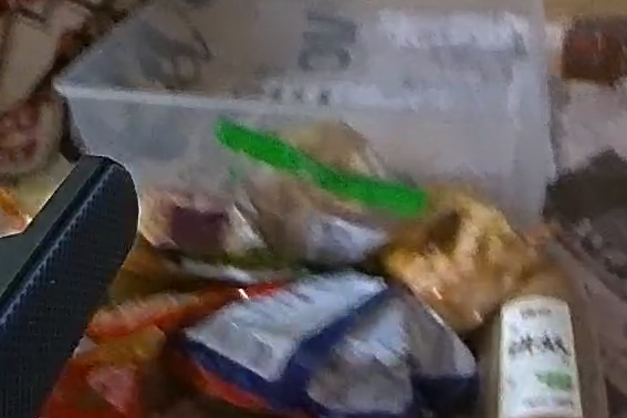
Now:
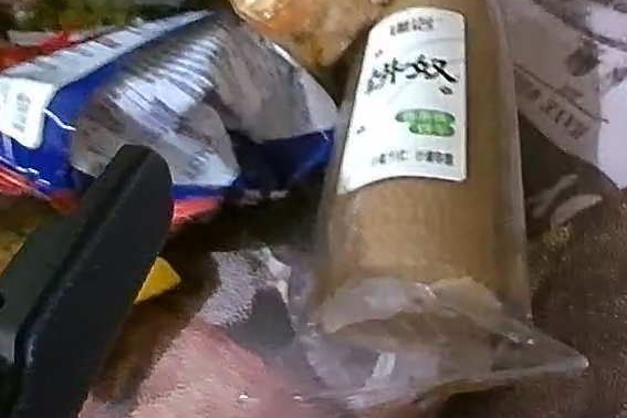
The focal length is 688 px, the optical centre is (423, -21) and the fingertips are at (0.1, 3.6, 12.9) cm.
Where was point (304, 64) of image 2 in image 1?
[452, 326]
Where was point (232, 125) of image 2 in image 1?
[413, 371]
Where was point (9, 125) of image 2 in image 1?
[246, 360]
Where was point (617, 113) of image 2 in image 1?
out of view
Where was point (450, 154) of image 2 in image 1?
[572, 401]
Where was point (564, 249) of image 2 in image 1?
out of view
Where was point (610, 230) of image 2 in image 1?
out of view
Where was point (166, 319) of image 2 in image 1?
out of view
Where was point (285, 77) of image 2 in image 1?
[440, 335]
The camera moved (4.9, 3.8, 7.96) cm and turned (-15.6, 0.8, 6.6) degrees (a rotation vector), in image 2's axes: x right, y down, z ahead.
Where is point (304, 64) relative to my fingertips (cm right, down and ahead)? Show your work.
Match in image 1: (452, 326)
Lens distortion: large, but it mostly cancels out here
Corrected for the turn = (452, 326) rotated by (15.6, -0.8, -6.6) degrees = (466, 111)
Disparity in x = 466 - 304 = 162 px
Pixels from centre = 466 - 423 = 43 px
Depth = (focal length * move right - pixels from centre * move ahead) / disparity = (688 * 4.9 - 43 * 7.96) / 162 = (3371.2 - 342.28) / 162 = 3028.92 / 162 = 18.7 cm
Right of the camera = (x - centre x) * depth / focal length = (304 - 423) * 18.7 / 688 = -3.2 cm
Down from the camera = (y - centre y) * depth / focal length = (64 - (-21)) * 18.7 / 688 = 2.3 cm
Offset = (right, down, depth) - fingertips = (-3.2, 2.3, 18.7) - (0.1, 3.6, 12.9) = (-3.3, -1.3, 5.8) cm
Between the fingers? no
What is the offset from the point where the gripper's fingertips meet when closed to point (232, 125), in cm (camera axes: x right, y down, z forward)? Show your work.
Match in image 1: (413, 371)
Lens distortion: large, but it mostly cancels out here
Corrected for the turn = (413, 371) rotated by (15.6, -0.8, -6.6) degrees = (435, 151)
Disparity in x = 435 - 232 = 203 px
Pixels from centre = 435 - 423 = 12 px
Depth = (focal length * move right - pixels from centre * move ahead) / disparity = (688 * 4.9 - 12 * 7.96) / 203 = (3371.2 - 95.52) / 203 = 3275.68 / 203 = 16.1 cm
Right of the camera: about -4.7 cm
Down from the camera: about 3.6 cm
Offset = (right, down, depth) - fingertips = (-4.7, 3.6, 16.1) - (0.1, 3.6, 12.9) = (-4.8, 0.0, 3.2) cm
Between the fingers? no
